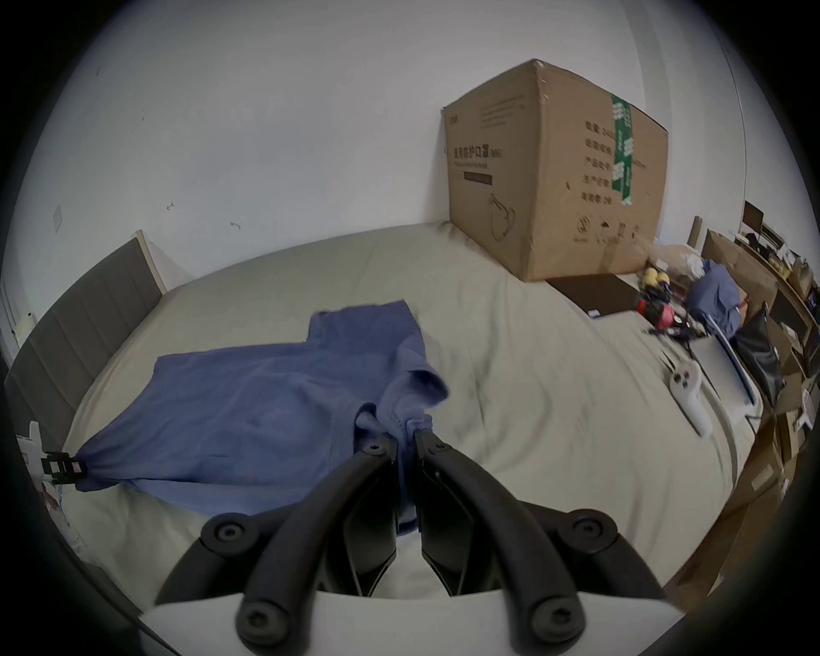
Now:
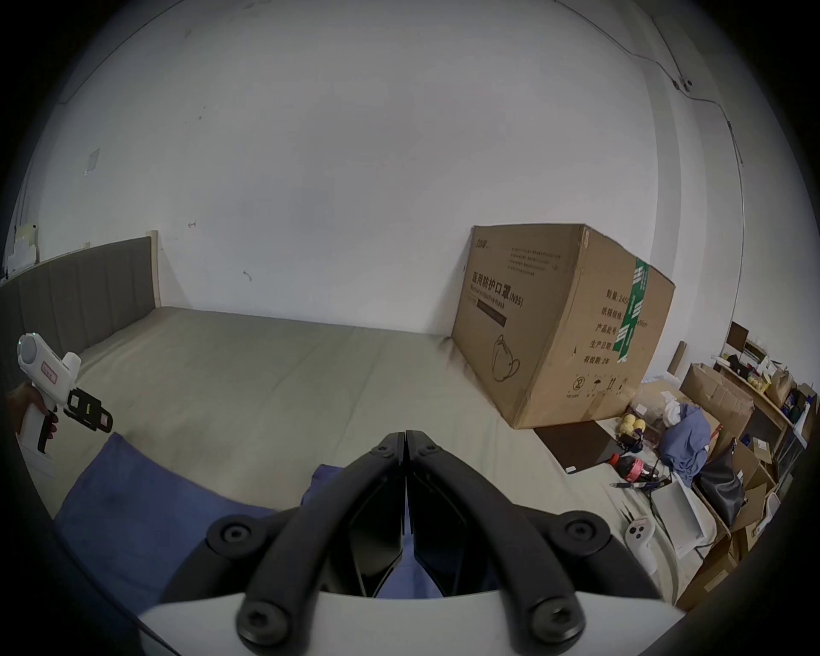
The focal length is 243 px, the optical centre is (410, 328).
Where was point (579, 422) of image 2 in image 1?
[596, 274]
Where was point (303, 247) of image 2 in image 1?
[279, 178]
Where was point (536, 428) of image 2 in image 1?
[549, 280]
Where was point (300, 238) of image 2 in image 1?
[272, 170]
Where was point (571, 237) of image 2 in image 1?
[527, 73]
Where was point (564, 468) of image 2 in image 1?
[587, 313]
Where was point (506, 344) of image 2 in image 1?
[498, 201]
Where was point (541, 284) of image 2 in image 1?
[513, 128]
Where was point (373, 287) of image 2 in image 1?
[357, 191]
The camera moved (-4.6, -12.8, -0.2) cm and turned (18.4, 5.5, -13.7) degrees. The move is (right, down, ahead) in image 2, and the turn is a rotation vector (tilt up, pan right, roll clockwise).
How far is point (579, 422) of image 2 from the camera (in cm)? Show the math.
In image 1: (596, 274)
Lens distortion: too large to triangulate
Depth by eye ≈ 57.7 cm
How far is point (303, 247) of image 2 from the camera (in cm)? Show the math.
In image 1: (279, 178)
Lens distortion: too large to triangulate
Depth by eye ≈ 87.7 cm
